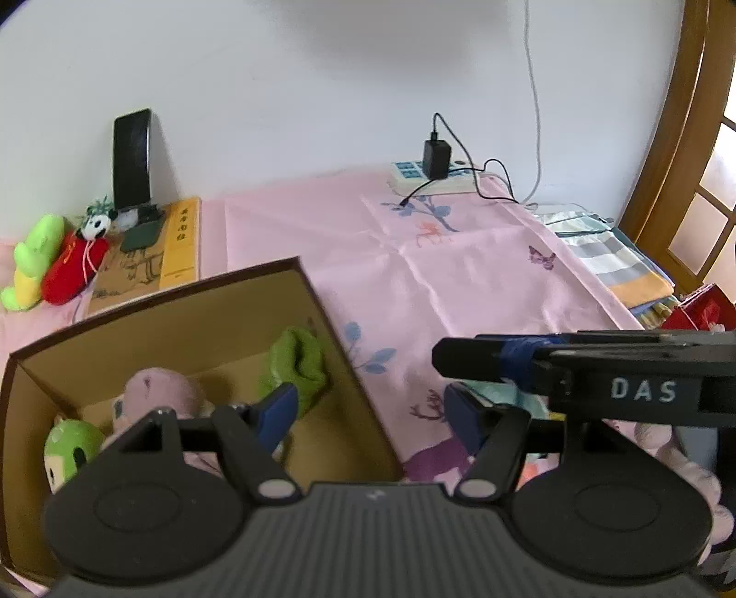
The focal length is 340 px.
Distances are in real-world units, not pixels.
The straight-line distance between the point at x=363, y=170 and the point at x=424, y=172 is 0.135 m.
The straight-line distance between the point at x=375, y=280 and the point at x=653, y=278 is 0.678 m.
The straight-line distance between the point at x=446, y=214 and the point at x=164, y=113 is 0.506 m.
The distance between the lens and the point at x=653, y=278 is 0.614 m.
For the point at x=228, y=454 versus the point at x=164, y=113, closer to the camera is the point at x=228, y=454.
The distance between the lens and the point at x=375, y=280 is 0.424 m.
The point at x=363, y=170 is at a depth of 0.645 m.
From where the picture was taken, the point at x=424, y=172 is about 0.576 m away.
